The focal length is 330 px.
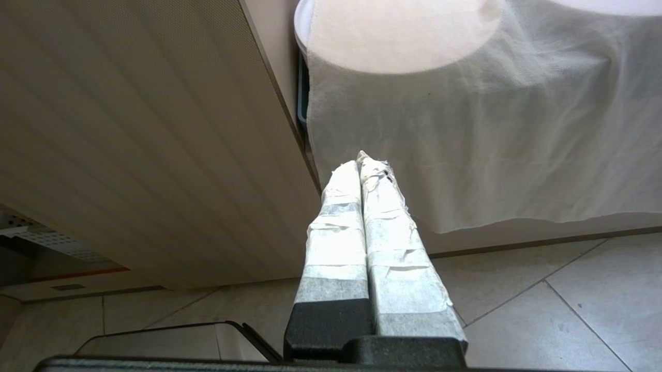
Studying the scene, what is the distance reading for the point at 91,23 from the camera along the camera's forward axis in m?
0.248

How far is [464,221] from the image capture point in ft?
1.645

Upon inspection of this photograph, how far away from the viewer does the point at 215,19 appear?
25.6 cm

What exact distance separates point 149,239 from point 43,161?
0.665 feet

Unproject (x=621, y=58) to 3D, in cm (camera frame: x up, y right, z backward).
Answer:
(13.5, 30.2, -34.7)

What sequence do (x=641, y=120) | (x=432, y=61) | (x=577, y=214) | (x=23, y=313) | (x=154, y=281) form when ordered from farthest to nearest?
(x=23, y=313), (x=154, y=281), (x=577, y=214), (x=641, y=120), (x=432, y=61)

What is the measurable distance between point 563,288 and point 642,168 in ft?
0.963

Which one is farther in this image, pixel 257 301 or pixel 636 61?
pixel 257 301

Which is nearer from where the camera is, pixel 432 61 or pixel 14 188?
pixel 432 61

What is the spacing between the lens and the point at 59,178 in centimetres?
39.4

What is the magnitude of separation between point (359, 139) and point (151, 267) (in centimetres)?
50.2

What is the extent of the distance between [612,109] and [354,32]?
30.6 cm

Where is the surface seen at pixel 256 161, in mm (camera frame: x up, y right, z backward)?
(30, -92, -396)

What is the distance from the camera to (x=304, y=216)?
1.614 feet

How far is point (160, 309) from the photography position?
0.774 m

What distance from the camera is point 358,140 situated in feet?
1.254

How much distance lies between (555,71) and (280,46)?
0.290 m

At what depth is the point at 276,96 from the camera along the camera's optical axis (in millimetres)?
323

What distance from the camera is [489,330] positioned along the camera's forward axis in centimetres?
62.2

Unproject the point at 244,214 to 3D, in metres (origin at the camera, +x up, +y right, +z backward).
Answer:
(-0.041, -0.130, -0.485)

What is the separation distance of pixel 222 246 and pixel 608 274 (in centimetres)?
73.3

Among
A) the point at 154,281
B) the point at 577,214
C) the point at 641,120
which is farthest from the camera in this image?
the point at 154,281

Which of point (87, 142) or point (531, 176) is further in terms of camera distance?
point (531, 176)
